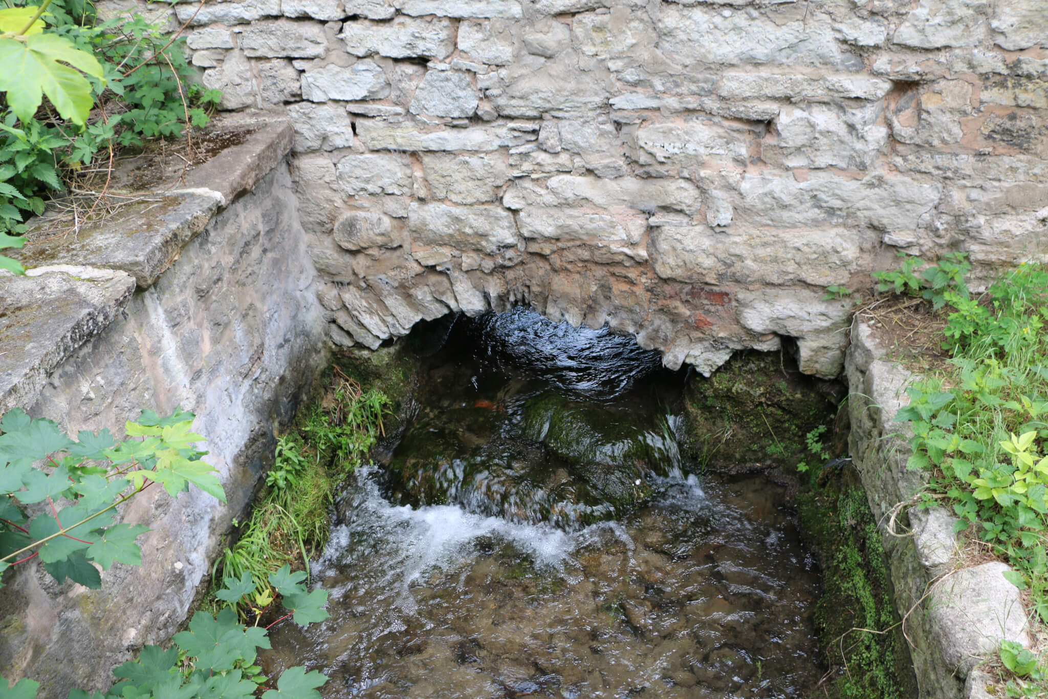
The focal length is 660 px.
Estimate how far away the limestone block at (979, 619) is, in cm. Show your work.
Edge pixels: (947, 575), (976, 664)
Real span ≈ 25.6 cm
Span in pixels = √((976 − 947)² + (664 − 575)²) = 94 px
Depth = focal length × real span ÷ span in pixels = 660 × 25.6 ÷ 94 = 179.7 cm
